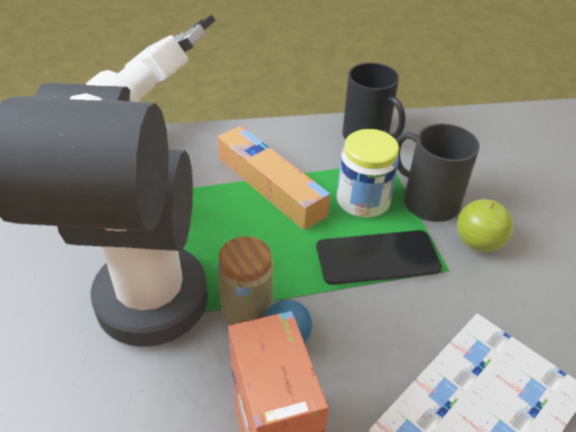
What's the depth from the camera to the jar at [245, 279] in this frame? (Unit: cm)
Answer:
62.2
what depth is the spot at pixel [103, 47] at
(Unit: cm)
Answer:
262.6
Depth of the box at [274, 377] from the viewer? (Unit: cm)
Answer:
47.5
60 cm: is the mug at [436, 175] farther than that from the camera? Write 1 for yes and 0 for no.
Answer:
1
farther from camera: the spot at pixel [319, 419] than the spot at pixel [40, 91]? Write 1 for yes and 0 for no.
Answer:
0
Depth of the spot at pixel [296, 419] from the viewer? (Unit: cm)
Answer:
45.6
